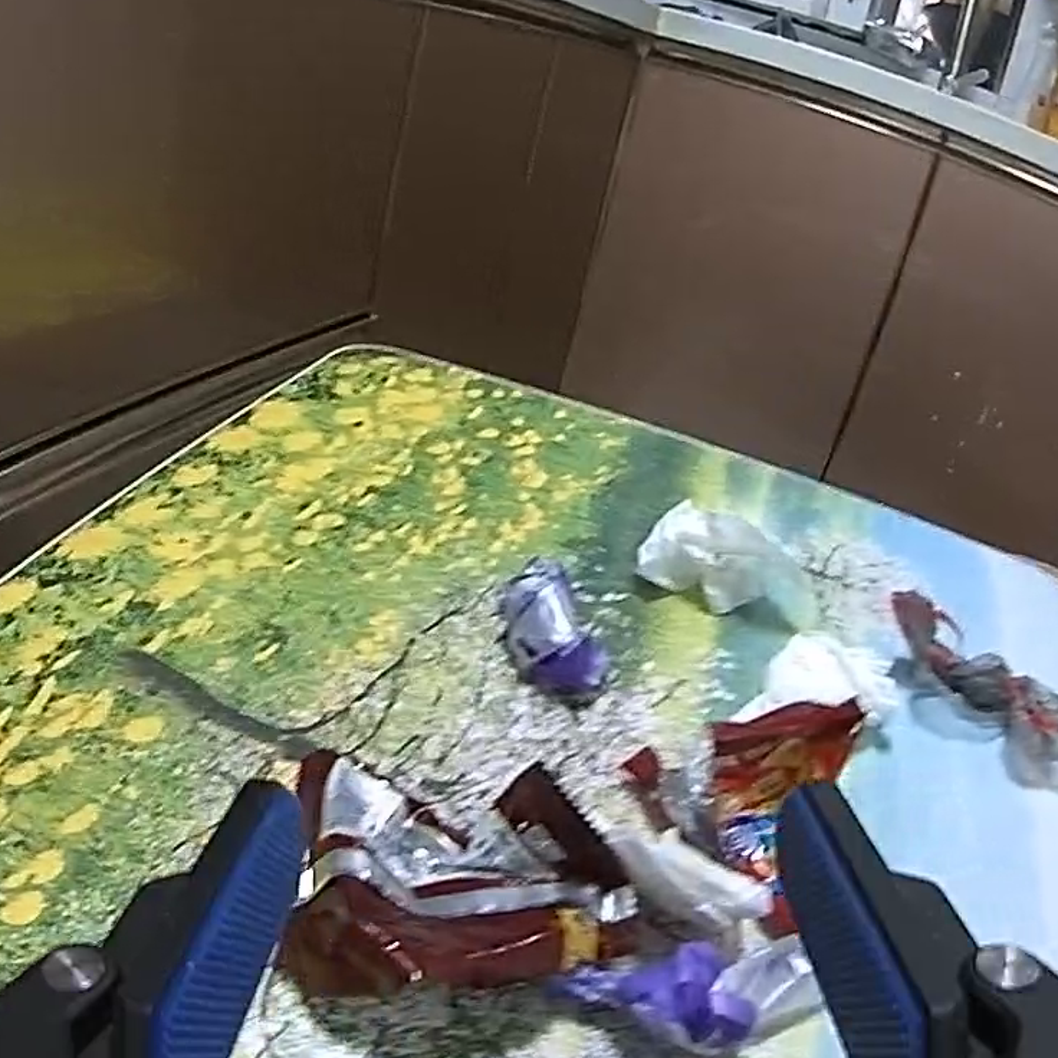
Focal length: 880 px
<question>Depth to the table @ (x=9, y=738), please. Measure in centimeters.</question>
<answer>28.5</answer>
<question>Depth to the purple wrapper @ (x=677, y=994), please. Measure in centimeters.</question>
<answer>23.1</answer>
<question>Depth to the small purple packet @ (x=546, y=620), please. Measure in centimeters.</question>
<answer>37.9</answer>
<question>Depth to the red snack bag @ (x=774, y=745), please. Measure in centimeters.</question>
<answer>31.4</answer>
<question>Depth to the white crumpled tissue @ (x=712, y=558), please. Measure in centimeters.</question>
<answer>45.0</answer>
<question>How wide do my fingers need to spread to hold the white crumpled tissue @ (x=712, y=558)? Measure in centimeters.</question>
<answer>5.1</answer>
